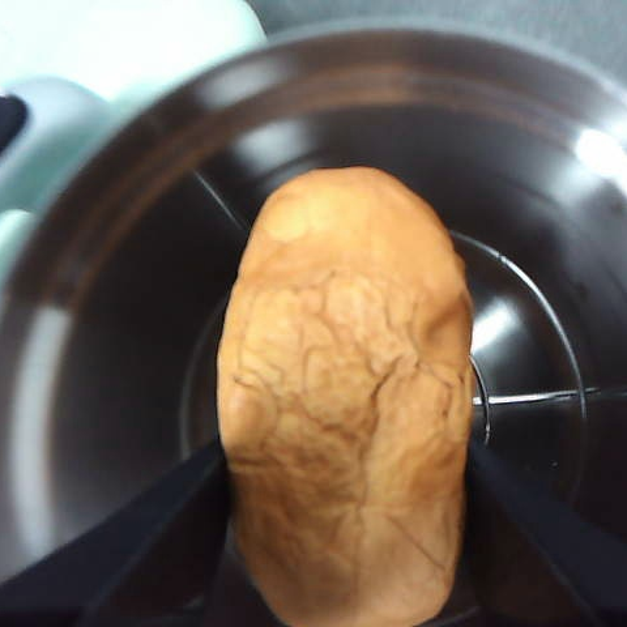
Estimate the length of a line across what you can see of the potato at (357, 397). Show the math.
Actual span ≈ 4.6 cm
Endpoints: (218, 397), (469, 397)
Span in the image = 469 − 218 = 251 px
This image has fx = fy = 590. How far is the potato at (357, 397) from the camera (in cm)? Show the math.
Depth = focal length × actual span / span in the image = 590 × 4.6 / 251 = 10.8 cm
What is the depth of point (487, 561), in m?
0.098
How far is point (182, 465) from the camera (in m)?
0.105
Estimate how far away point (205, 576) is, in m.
0.103
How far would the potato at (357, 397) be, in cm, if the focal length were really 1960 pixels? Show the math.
Depth = focal length × actual span / span in the image = 1960 × 4.6 / 251 = 35.9 cm
